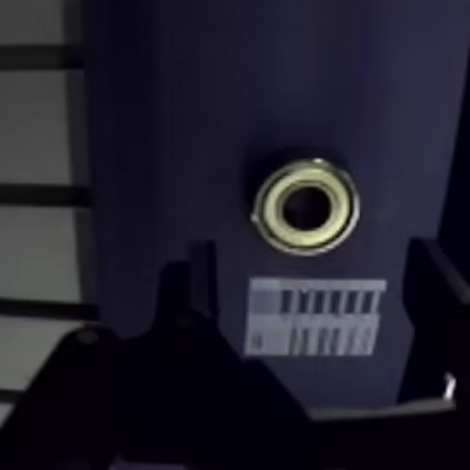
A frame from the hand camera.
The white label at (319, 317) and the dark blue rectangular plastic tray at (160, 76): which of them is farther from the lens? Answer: white label
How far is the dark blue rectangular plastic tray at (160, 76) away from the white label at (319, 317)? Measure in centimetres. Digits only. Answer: 10.7
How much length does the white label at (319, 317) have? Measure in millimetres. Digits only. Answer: 51
